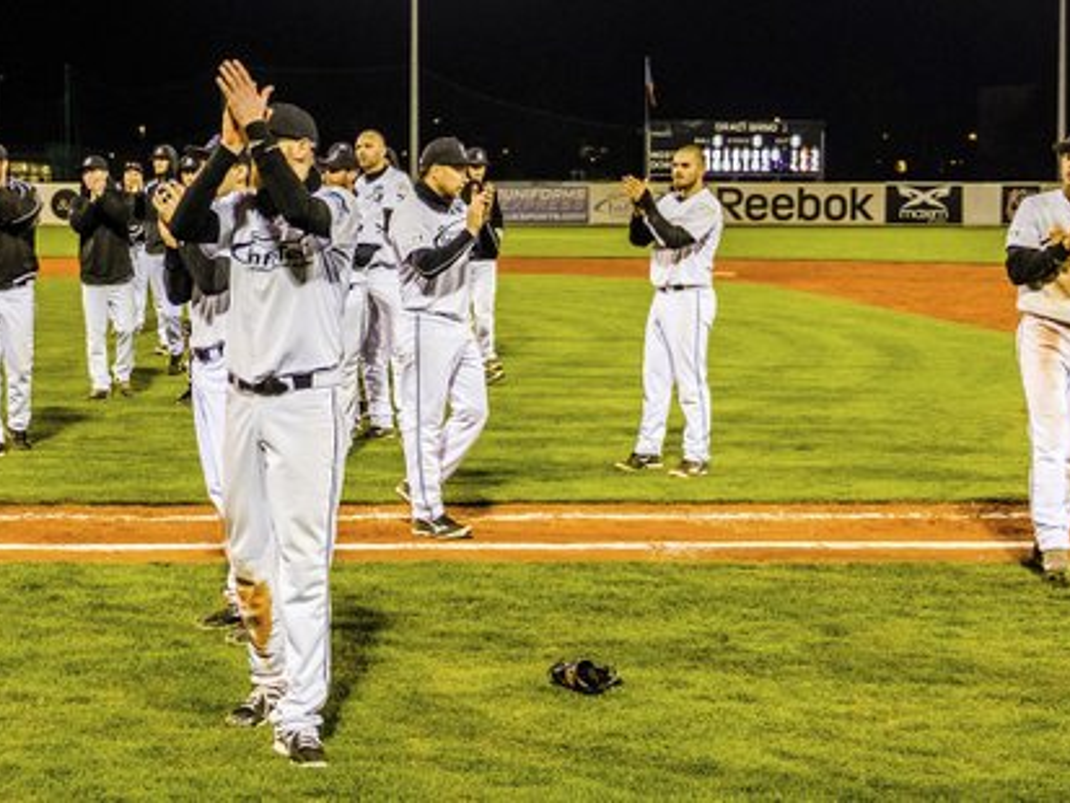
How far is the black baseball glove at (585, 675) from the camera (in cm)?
794.9
